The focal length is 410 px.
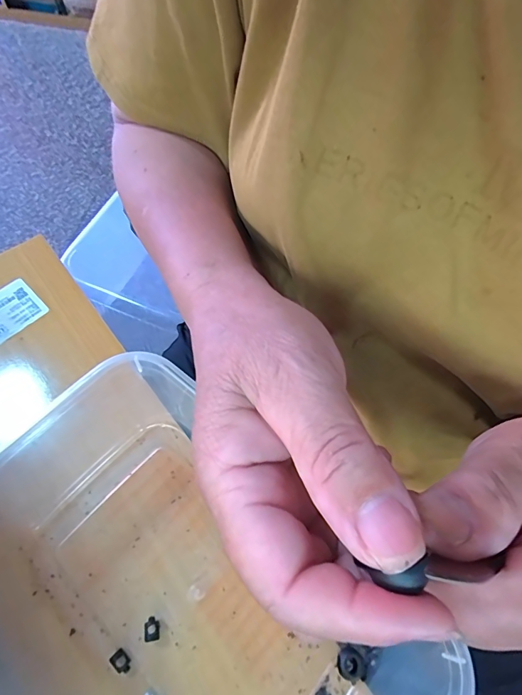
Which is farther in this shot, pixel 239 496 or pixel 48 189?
pixel 48 189

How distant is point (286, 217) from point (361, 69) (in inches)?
2.46

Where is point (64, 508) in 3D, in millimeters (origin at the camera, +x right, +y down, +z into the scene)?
(-135, 111, 283)

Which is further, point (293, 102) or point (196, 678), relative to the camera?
point (196, 678)

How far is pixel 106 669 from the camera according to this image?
0.800 feet

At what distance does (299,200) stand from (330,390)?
103mm

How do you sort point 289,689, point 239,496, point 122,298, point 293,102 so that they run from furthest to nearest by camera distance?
point 122,298, point 289,689, point 293,102, point 239,496

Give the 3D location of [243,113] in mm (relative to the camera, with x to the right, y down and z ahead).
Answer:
(-9, -116, 204)

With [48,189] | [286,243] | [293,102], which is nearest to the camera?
[293,102]

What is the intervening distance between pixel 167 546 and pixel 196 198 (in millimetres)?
221

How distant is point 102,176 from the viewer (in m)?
1.131

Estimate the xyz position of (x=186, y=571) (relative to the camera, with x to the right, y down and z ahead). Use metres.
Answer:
(-0.048, 0.146, 0.268)

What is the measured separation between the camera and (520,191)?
6.01 inches

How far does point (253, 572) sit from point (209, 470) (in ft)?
0.097

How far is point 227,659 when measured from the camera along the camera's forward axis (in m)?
0.246

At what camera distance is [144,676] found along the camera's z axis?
0.243 m

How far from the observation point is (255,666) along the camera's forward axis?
24.6cm

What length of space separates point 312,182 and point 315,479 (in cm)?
12.8

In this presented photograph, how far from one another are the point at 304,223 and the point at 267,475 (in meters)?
0.119

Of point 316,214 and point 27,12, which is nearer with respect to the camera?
point 316,214

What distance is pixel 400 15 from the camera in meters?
0.142

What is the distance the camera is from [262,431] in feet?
0.405

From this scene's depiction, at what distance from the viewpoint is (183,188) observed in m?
0.230
